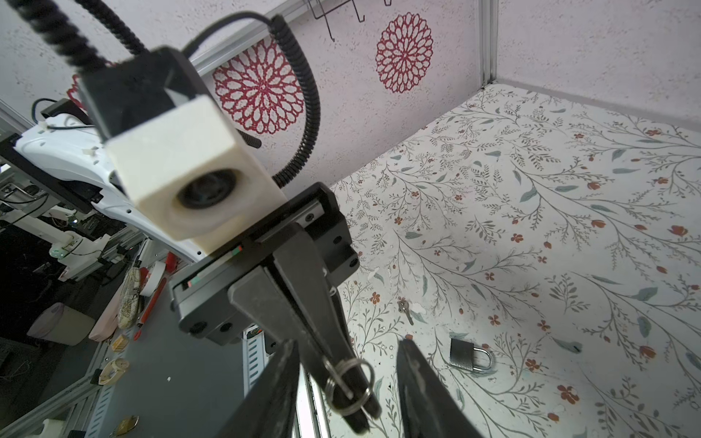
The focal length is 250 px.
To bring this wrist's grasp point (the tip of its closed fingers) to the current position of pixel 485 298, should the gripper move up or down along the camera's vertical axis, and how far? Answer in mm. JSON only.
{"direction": "down", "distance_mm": 67}

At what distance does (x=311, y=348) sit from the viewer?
0.107m

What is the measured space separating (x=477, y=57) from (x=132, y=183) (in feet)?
2.946

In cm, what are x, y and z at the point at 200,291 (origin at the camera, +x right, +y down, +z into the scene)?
(-7.0, 3.5, 11.7)

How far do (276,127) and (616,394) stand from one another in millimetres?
714

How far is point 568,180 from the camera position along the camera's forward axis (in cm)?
42.3

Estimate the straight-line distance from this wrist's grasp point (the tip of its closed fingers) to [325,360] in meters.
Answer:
0.016

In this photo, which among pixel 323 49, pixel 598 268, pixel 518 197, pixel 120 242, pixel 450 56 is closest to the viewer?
pixel 598 268

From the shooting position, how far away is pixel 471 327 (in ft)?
1.130

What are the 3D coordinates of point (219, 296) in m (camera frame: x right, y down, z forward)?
(-0.061, 0.037, 0.116)

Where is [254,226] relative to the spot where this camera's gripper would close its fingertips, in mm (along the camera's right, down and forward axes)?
(-51, -44, 41)

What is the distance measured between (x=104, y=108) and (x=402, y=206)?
50.8 cm

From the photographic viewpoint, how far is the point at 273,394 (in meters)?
0.067

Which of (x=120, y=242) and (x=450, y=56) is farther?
(x=120, y=242)

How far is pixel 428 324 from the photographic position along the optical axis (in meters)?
0.369

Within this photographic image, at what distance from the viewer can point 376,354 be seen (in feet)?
1.214

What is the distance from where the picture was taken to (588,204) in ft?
1.266

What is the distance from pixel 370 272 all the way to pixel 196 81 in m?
0.427

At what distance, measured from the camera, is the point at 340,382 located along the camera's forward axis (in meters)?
0.099

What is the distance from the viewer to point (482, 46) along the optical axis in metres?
0.698

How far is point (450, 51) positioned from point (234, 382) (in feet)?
2.922

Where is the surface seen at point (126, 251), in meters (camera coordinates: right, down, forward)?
(-0.889, 0.145, 0.979)

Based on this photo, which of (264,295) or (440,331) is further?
(440,331)

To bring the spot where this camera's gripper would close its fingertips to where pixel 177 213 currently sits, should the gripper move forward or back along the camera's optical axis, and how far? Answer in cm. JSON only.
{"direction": "back", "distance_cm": 2.0}

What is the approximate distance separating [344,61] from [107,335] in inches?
35.41

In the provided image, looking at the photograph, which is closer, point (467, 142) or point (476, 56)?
point (467, 142)

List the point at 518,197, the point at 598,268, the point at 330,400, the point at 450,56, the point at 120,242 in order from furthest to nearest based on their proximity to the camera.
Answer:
the point at 120,242 → the point at 450,56 → the point at 518,197 → the point at 598,268 → the point at 330,400
